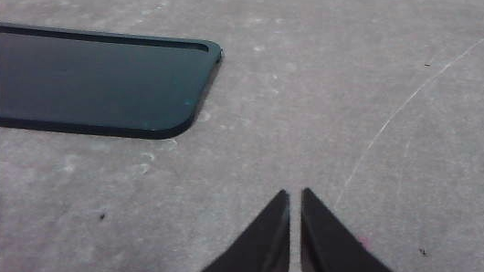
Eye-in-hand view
Along the tool's pointing axis, how far past the tip is the black tray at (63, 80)?
=> Looks like 248 millimetres.
How far to the side of the end effector does the black tray lie?
=> It comes to 205 millimetres left.
